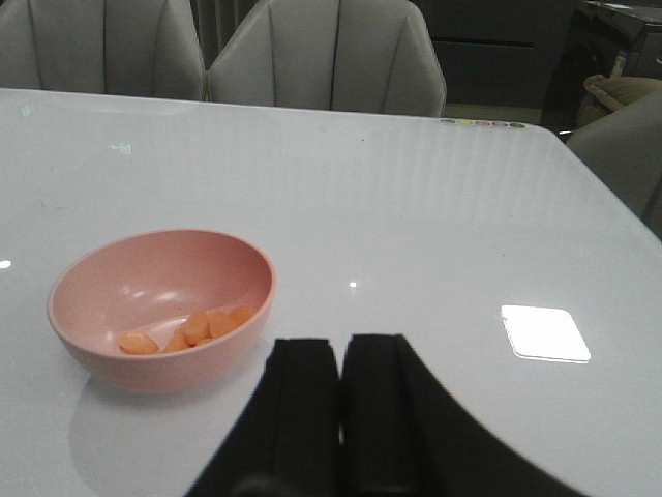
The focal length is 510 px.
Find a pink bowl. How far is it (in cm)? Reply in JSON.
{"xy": [143, 282], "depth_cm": 37.0}
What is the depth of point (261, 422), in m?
0.08
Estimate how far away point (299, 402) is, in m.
0.09
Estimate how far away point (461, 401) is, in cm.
33.2
